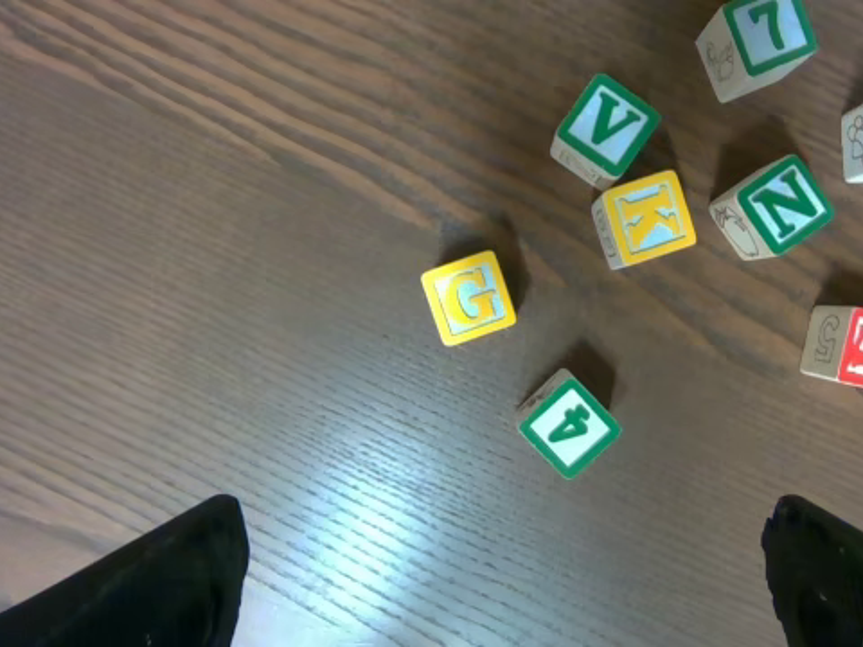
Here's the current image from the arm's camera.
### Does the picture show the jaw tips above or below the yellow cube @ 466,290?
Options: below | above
below

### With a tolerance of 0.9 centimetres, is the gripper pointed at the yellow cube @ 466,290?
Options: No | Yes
No

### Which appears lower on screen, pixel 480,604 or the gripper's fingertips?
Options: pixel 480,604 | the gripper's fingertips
pixel 480,604

